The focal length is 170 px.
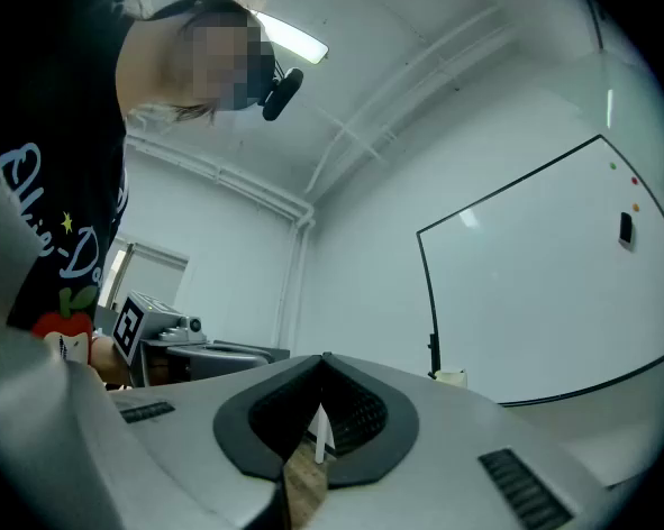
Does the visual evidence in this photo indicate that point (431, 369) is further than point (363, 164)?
No

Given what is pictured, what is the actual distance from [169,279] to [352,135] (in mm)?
2321

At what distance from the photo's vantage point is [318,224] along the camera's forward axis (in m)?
2.70

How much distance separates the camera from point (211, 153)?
1915 mm

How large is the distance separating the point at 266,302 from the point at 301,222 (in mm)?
1136

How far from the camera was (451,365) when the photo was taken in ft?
1.82

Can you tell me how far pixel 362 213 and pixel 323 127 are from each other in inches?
48.91

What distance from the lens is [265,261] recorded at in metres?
1.94

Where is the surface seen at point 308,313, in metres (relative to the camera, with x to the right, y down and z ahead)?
(-0.287, 0.599, 2.013)

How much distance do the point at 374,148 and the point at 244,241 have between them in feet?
6.67

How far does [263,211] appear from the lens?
7.016 ft

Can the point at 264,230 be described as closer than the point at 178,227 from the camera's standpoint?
No

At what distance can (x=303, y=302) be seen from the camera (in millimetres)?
2038

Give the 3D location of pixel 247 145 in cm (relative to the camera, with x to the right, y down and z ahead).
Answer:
(-116.3, -168.8, 194.4)

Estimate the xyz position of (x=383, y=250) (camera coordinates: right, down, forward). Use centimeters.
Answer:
(45.7, -12.5, 146.7)

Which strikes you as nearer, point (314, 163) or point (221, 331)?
point (221, 331)

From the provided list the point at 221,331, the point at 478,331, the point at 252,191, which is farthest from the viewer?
the point at 252,191

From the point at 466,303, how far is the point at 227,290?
6.297ft

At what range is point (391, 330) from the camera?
1163 mm

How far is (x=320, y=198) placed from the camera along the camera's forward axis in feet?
8.95

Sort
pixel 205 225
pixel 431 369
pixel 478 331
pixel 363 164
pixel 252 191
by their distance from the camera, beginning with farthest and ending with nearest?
pixel 363 164 > pixel 252 191 > pixel 205 225 > pixel 431 369 > pixel 478 331

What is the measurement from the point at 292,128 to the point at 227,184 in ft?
3.59

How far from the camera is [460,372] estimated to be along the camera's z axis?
1.600 feet
